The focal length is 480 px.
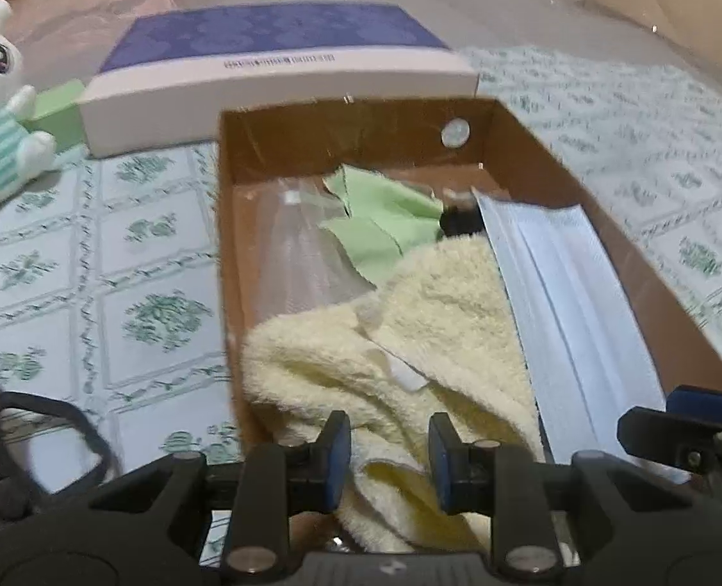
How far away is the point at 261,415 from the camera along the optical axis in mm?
180

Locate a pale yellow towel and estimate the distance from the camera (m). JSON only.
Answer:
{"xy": [405, 336], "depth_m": 0.195}

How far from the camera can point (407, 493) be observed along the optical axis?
160 mm

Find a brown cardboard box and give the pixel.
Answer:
[230,234]

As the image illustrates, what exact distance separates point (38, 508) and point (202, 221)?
21.4 centimetres

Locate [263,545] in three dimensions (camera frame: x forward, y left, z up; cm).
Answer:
(6.3, 1.5, -3.8)

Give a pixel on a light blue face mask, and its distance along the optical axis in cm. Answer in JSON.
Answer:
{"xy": [566, 310], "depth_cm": 22.4}

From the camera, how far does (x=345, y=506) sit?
16.2 centimetres

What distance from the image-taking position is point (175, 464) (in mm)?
90

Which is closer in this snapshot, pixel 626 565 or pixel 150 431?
pixel 626 565

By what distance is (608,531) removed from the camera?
0.203 feet

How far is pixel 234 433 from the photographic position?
0.214 m

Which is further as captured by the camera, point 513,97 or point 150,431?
point 513,97

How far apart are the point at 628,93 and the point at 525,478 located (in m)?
0.696

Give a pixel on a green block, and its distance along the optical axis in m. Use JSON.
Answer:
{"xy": [53, 112], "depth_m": 0.343}

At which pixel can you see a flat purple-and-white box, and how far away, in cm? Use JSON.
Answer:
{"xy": [277, 60], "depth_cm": 38.2}

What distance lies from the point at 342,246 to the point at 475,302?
9.8cm

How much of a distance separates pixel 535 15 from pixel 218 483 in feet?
3.587

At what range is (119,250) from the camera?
0.965 feet

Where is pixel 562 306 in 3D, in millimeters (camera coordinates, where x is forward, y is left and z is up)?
(224, -100, -6)

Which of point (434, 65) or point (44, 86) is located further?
point (44, 86)

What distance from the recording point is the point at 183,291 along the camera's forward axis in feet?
0.893
